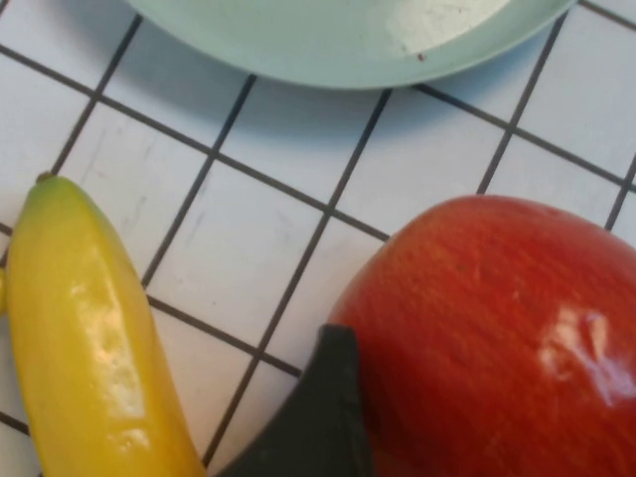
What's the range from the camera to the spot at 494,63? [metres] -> The distance between the lens and the spot at 494,63 is 0.192 m.
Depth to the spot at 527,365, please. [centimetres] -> The spot at 527,365 is at a depth of 9.0 cm.
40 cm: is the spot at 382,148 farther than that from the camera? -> No.
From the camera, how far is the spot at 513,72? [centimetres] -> The spot at 513,72 has a depth from the camera of 19.2 cm.
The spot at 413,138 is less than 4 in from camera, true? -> No.
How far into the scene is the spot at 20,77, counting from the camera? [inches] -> Looking through the camera, the spot at 20,77 is about 7.4 in away.
